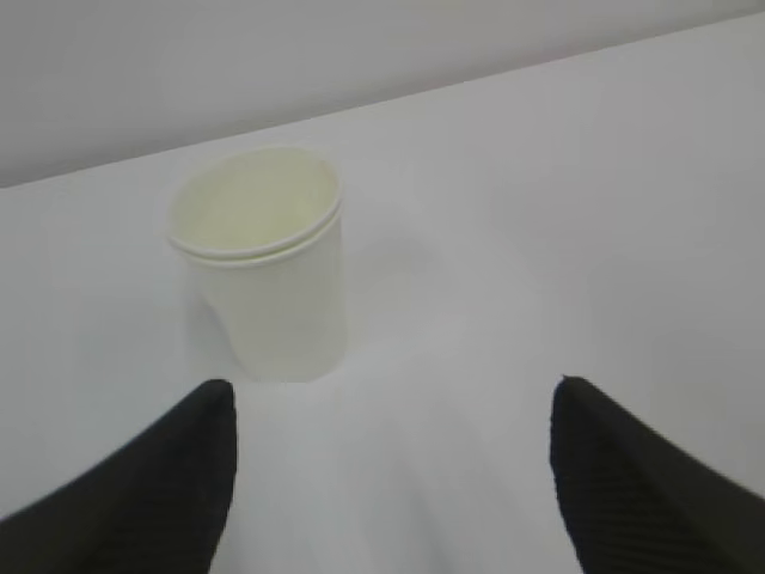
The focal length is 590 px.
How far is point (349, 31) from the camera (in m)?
0.474
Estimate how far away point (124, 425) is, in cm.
26.0
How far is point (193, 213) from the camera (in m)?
0.242
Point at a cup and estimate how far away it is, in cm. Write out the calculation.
Position in the image: (256, 232)
Edges: (252, 151), (260, 380)
Size in the image = √((260 − 252)² + (380 − 151)²) = 229 px
Actual size ≈ 10.3 cm
Distance = focal length × actual size ÷ size in the image = 590 × 10.3 ÷ 229 = 26.5 cm
